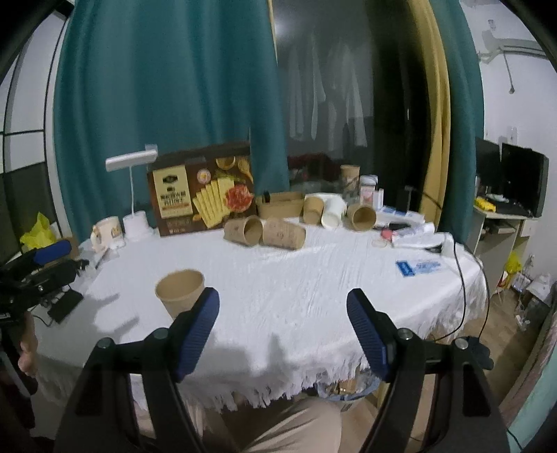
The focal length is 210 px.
Between the point at column 127, row 266 and the point at column 348, row 88, the greater distance from the camera belongs to the point at column 348, row 88.
Seen from the camera, the point at column 283, row 65 lies at a depth of forty-one inches.
Looking at the point at column 326, row 377 and the point at column 322, row 83, the one further back is the point at column 322, row 83.
